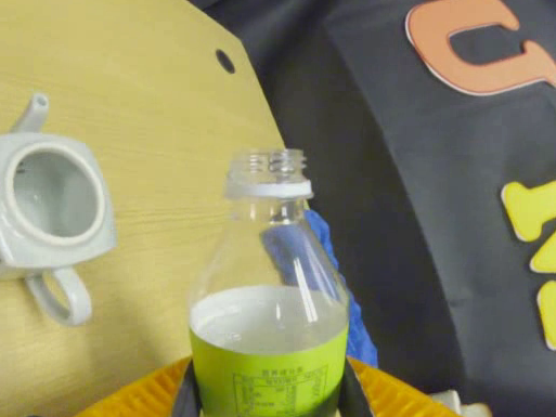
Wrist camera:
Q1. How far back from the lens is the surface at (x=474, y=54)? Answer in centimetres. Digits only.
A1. 62.9

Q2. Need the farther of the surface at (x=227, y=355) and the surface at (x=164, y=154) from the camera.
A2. surface at (x=164, y=154)

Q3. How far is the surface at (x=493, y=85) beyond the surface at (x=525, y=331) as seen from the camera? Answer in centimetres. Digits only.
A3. 11.3

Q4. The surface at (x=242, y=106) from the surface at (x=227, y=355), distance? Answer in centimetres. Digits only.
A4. 61.4

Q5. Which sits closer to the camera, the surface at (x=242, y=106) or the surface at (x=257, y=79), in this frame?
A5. surface at (x=242, y=106)

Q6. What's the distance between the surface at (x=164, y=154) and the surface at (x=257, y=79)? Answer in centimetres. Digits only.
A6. 57.2

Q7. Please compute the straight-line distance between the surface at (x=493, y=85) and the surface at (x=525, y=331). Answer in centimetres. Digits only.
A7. 57.7

